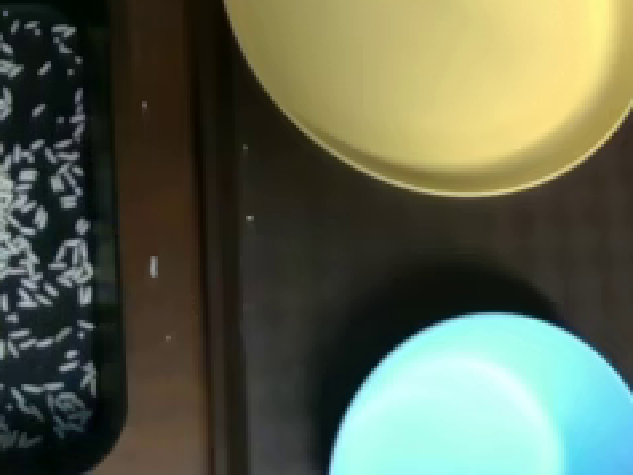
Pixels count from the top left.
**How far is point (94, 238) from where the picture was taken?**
Roughly 0.316 meters.

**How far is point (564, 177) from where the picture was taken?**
Roughly 0.368 meters.

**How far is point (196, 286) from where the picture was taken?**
Roughly 0.323 meters.

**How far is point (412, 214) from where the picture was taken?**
Roughly 0.348 meters.

